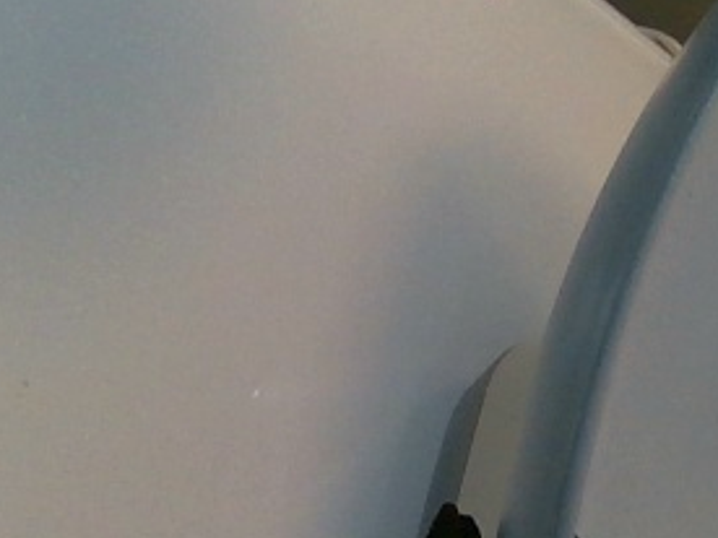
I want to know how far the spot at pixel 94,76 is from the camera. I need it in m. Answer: Approximately 0.415 m.
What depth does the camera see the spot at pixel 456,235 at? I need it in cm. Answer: Roughly 51.8 cm from the viewpoint.
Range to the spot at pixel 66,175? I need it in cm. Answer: It's about 39.9 cm away.
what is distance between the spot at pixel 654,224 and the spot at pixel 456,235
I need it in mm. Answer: Estimated: 434 mm.
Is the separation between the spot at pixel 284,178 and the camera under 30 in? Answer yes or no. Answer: yes
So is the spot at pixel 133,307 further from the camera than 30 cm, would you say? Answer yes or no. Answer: yes
